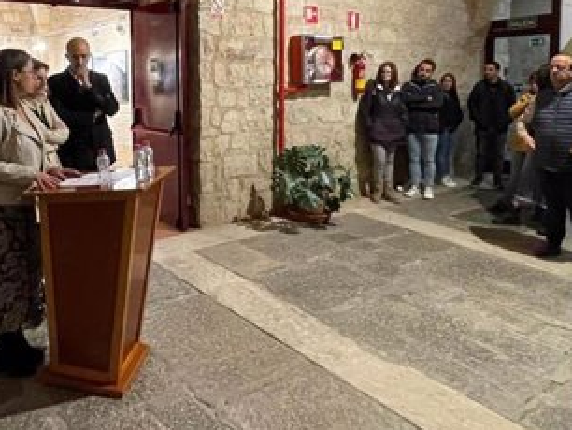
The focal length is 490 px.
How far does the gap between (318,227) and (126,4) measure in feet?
9.17

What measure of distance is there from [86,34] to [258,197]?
4.97 meters

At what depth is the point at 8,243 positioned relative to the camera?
211 cm

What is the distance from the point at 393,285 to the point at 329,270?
0.44m

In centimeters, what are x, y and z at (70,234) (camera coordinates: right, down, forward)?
(-94, 8, 205)

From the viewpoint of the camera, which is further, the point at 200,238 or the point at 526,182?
the point at 526,182

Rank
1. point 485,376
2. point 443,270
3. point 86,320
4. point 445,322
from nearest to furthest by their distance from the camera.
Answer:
point 86,320, point 485,376, point 445,322, point 443,270

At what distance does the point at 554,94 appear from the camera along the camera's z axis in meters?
4.25

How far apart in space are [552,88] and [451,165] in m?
2.85

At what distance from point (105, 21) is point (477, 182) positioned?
5.87 meters

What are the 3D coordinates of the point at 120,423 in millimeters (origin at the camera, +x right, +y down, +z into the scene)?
(-692, 815, 2099)

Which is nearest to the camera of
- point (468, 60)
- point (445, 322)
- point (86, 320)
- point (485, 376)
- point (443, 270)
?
point (86, 320)

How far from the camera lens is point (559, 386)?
2.73m

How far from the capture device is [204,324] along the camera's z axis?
9.61ft

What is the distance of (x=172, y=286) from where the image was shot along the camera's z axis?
3373mm

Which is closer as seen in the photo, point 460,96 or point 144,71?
point 144,71

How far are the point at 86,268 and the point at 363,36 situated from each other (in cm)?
461

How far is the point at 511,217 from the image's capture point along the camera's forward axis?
5.41 meters

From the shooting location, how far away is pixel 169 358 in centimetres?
257

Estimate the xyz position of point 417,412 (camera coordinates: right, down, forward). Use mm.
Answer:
(492, 764, 2398)

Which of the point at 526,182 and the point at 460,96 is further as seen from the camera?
the point at 460,96

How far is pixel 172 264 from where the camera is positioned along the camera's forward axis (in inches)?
148

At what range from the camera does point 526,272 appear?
4.09 meters
